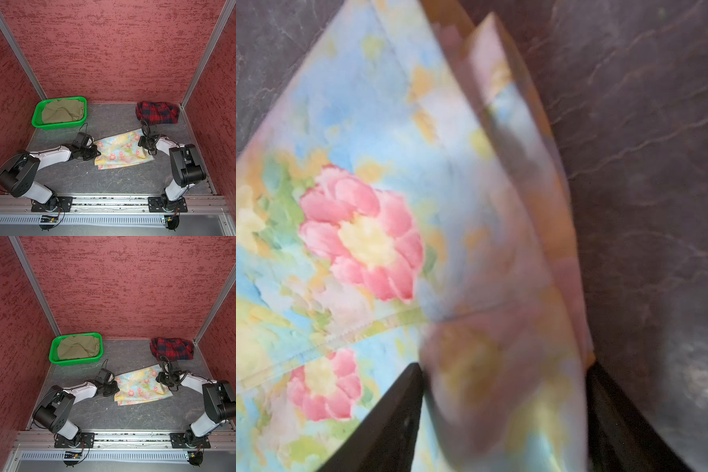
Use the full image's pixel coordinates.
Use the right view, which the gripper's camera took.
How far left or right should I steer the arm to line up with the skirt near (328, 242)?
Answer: Left 6.3 cm
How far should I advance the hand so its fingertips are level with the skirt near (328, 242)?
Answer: 2.8 cm
